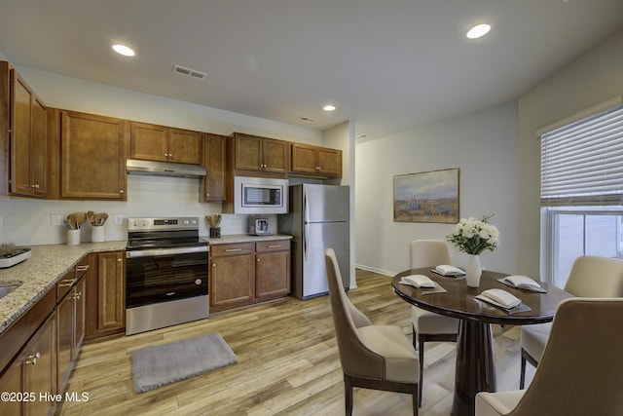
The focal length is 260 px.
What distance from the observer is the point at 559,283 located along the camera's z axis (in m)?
2.75

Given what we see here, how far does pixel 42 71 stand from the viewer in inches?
108

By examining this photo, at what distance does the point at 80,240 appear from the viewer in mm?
2889

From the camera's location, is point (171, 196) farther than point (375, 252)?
No

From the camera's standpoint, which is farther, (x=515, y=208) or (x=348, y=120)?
(x=348, y=120)

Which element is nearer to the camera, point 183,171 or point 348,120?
point 183,171

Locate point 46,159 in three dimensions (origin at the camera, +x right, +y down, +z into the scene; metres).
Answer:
(-2.55, -0.47, 2.54)

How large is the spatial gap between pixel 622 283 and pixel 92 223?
14.5 feet

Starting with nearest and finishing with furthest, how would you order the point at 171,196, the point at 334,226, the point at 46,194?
the point at 46,194, the point at 171,196, the point at 334,226

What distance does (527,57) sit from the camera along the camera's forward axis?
2424mm

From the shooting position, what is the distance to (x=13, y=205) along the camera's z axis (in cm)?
260

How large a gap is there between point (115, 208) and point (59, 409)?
79.1 inches

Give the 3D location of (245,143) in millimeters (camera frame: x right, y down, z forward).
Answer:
(-884, -864, 3553)

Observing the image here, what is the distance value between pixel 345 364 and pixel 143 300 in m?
2.32

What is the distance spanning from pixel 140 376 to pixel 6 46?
3028 millimetres

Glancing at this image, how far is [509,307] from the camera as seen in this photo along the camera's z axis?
134cm

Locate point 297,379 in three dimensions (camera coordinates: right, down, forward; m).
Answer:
(-0.11, 1.32, 2.03)

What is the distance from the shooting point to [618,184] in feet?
6.78

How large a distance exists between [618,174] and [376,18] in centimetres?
224

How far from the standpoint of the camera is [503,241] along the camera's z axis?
11.7ft

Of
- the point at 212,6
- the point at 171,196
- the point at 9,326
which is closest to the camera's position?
the point at 9,326

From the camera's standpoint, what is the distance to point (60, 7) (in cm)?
184

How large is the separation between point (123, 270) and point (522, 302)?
3280 millimetres
